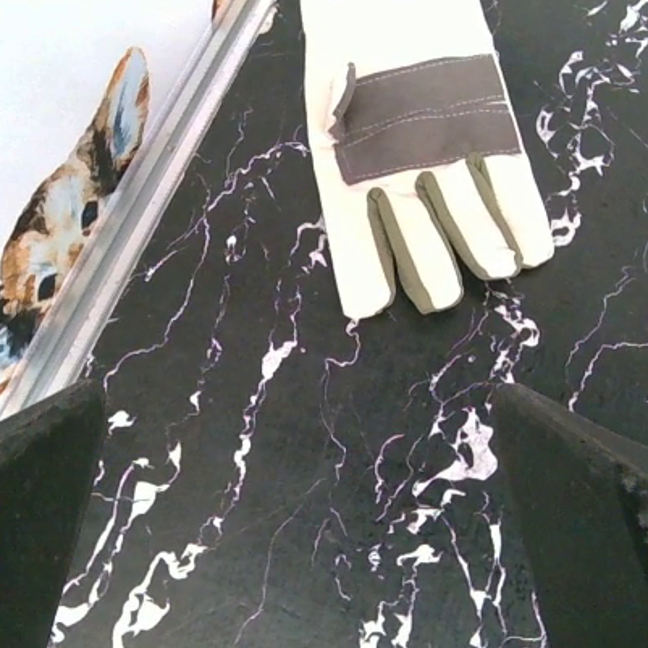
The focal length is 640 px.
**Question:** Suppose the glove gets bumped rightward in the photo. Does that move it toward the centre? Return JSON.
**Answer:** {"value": "no"}

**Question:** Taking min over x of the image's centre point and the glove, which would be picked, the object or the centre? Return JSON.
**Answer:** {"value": "the centre"}

